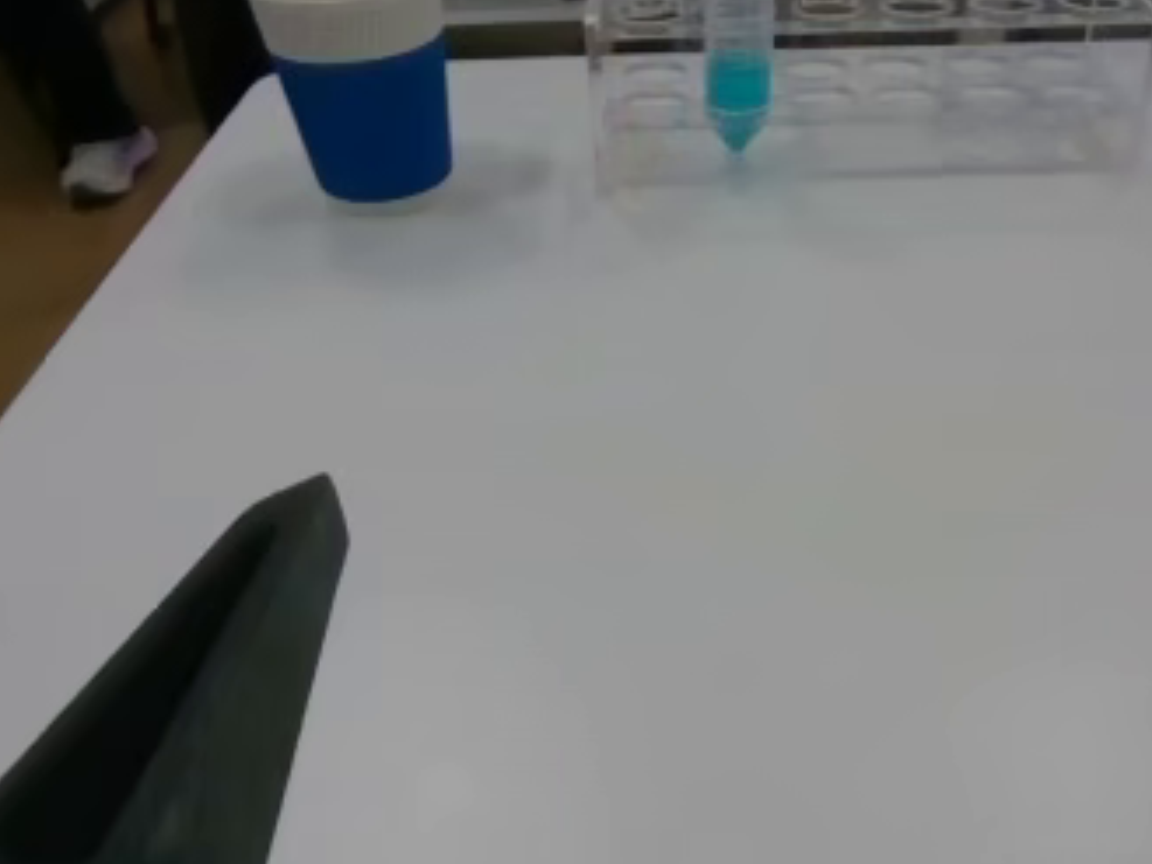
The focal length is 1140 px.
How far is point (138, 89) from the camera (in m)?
2.601
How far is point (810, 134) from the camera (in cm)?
53.3
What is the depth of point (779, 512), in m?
0.344
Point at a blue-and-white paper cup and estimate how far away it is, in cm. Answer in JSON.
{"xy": [348, 8], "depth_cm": 42.1}
